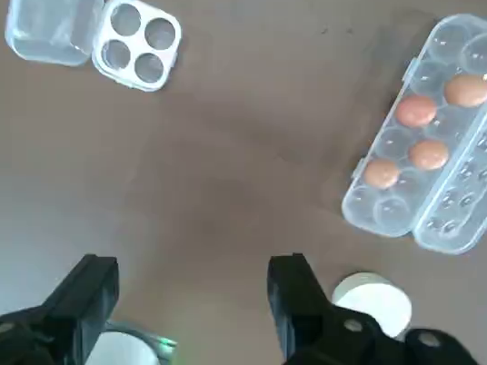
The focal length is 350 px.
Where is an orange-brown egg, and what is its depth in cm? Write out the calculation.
Position in the image: (428, 153)
Endpoints: (428, 140), (428, 170)
Span in the image = 170 - 140 = 30 px
True span: about 4.0 cm
Depth = focal length * true span / span in the image = 350 * 4.0 / 30 = 46.7 cm
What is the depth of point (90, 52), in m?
0.453
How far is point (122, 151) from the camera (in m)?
0.531
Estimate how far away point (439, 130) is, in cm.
48.0
